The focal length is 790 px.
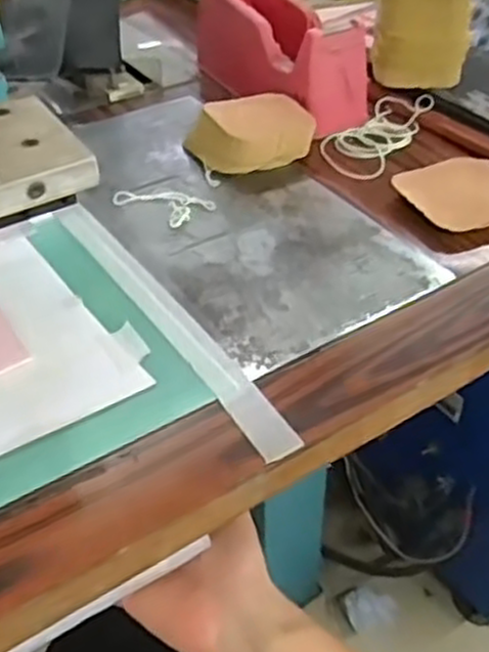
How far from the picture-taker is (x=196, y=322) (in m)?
0.51

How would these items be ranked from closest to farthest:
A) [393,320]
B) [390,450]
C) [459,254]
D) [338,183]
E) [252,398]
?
[252,398], [393,320], [459,254], [338,183], [390,450]

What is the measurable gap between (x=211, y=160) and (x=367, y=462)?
2.018ft

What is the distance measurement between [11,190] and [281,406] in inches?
7.66

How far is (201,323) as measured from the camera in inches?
19.96

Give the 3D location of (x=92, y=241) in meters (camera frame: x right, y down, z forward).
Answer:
(-0.110, -0.062, 0.570)

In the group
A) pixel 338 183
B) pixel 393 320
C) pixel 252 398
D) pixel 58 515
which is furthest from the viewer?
pixel 338 183

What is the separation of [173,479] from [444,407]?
65.8 centimetres

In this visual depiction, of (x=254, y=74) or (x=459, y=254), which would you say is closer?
(x=459, y=254)

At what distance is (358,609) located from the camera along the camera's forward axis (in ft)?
3.85

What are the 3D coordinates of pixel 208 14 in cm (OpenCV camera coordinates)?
(-3.6, -30.9, 76.5)

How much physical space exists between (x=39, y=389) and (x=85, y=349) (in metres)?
0.04

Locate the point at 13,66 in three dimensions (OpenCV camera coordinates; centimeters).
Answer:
(-16.1, -18.2, 54.2)

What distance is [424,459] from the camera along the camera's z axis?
1.07m

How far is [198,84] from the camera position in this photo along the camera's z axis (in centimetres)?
80.3

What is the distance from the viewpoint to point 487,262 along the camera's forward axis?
0.56 metres

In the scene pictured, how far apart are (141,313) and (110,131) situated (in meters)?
0.27

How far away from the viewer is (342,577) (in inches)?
47.81

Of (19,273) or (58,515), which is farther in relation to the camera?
(19,273)

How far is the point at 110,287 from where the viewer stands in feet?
1.74

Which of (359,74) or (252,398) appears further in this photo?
(359,74)

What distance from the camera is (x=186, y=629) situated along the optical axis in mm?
445

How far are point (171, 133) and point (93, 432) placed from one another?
346 mm
